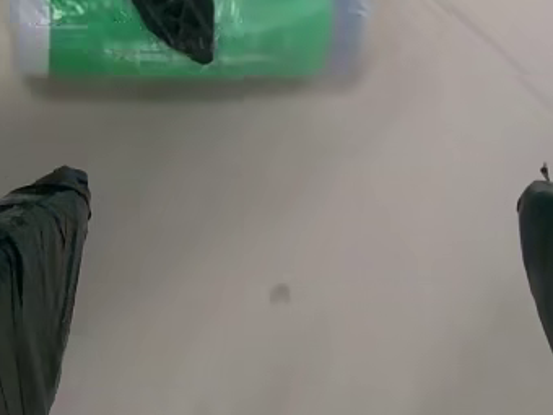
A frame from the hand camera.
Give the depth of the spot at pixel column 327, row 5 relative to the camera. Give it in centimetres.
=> The spot at pixel column 327, row 5 sits 27.6 centimetres from the camera.
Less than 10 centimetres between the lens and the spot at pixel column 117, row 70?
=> no
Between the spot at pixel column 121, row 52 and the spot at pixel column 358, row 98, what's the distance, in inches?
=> The actual distance between the spot at pixel column 121, row 52 and the spot at pixel column 358, row 98 is close to 4.4 inches.
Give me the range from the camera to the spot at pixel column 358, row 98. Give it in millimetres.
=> From the viewpoint of this photo, the spot at pixel column 358, row 98 is 296 millimetres away.
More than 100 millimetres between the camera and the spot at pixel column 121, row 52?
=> yes
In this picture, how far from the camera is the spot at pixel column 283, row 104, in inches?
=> The spot at pixel column 283, row 104 is at a depth of 10.9 inches.
